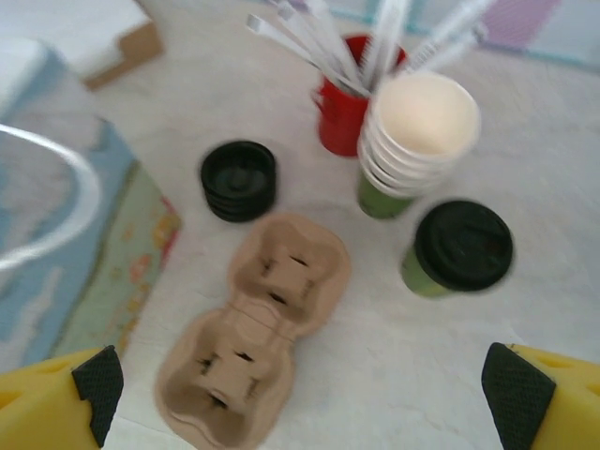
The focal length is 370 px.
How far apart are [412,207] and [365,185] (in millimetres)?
100

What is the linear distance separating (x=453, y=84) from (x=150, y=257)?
0.336m

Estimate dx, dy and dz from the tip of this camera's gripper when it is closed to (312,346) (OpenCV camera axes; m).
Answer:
(0.017, 0.096, 0.307)

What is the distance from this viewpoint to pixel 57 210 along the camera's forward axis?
0.779 ft

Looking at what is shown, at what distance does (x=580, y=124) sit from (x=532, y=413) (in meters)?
0.599

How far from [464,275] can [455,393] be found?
0.157 m

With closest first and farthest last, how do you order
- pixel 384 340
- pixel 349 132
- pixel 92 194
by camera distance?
pixel 92 194
pixel 384 340
pixel 349 132

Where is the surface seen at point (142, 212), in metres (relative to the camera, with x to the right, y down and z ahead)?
(-0.144, -0.013, 0.346)

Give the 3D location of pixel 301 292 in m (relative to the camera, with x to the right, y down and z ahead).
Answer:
(0.006, 0.067, 0.373)

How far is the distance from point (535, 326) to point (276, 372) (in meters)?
0.303

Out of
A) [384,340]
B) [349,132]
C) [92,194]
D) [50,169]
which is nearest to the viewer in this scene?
[50,169]

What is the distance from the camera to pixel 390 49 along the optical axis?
0.405 m

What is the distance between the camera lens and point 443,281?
31.6 cm

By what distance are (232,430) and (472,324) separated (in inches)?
11.00

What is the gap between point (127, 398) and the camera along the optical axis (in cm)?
37.5

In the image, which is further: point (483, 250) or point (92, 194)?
point (483, 250)

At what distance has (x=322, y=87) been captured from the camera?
1.332 ft

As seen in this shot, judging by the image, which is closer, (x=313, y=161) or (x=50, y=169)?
(x=50, y=169)

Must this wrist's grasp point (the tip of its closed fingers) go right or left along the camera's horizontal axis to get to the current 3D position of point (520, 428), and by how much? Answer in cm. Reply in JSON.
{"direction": "right", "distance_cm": 4.7}

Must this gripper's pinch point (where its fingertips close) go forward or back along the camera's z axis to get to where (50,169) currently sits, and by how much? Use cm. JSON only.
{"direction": "forward", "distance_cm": 12.9}

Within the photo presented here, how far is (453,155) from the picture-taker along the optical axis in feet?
0.965

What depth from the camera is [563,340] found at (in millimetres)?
407

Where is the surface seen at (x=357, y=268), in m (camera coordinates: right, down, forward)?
(0.073, 0.050, 0.433)

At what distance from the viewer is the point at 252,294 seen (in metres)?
0.349

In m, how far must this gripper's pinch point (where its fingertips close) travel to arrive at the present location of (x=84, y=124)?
0.229

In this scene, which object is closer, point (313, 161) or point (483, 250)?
point (483, 250)

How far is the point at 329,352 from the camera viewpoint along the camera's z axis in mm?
398
